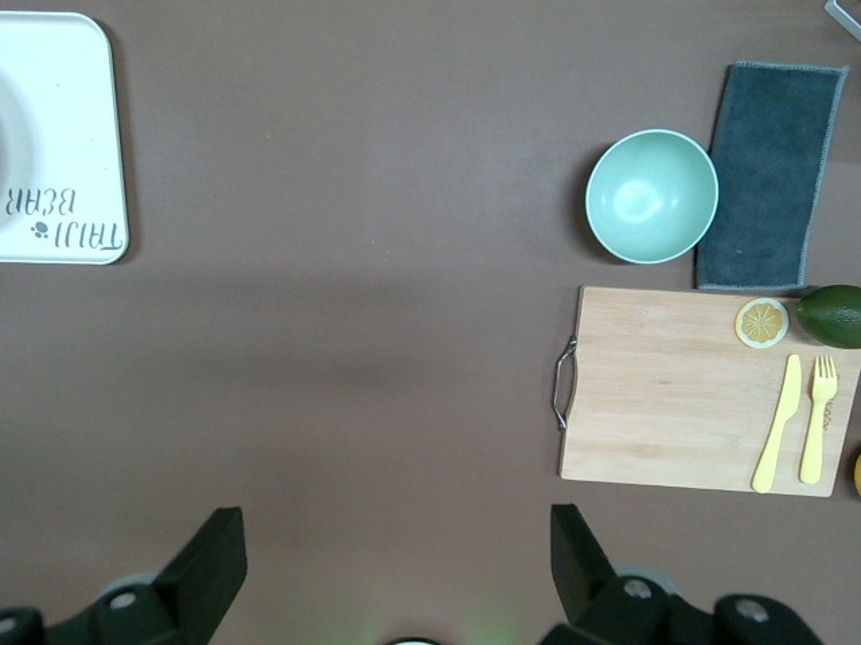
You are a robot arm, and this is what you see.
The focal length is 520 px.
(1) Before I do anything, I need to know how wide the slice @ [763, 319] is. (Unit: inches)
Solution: 2.3in.
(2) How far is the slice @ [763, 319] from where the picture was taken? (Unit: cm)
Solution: 58.1cm.
